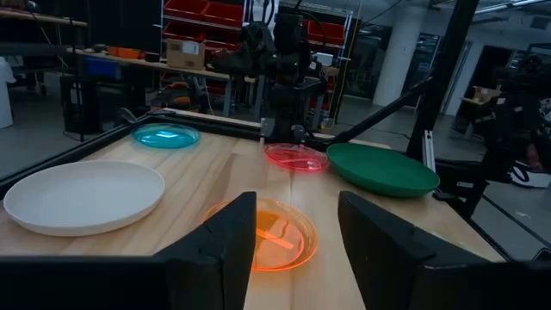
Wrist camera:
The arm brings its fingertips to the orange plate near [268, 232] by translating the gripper 0.024 m to the left, 0.179 m down and 0.238 m forward.
